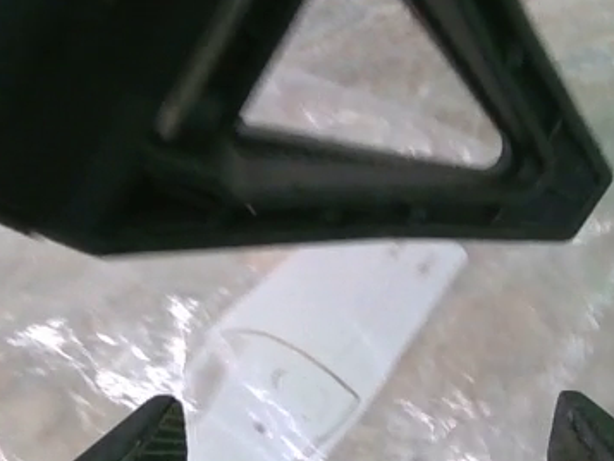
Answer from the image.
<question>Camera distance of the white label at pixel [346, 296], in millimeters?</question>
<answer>312 millimeters</answer>
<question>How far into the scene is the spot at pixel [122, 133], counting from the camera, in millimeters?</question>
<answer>71 millimeters</answer>
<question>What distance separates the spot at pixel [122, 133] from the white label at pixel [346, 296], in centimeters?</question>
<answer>24.8 centimeters</answer>
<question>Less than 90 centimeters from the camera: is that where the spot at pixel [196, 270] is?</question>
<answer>yep</answer>
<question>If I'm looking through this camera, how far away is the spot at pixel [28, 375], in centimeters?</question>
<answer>35.5 centimeters</answer>
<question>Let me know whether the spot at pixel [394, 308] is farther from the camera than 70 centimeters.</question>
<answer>nope</answer>
